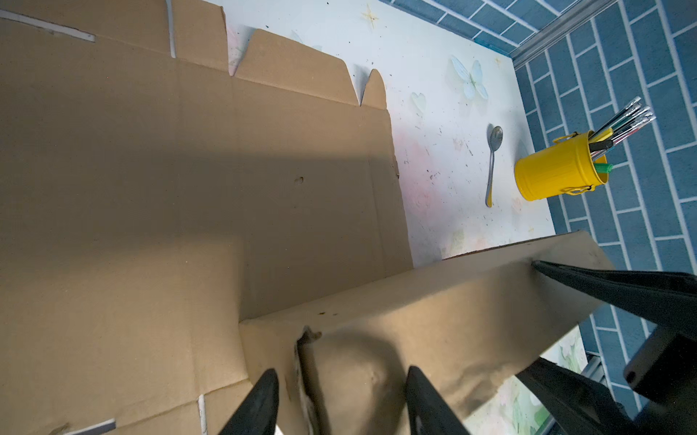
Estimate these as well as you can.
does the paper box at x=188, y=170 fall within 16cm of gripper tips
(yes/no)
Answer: No.
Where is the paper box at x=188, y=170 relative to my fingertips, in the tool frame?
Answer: Left: 13.0cm, then up: 4.1cm, then forward: 15.9cm.
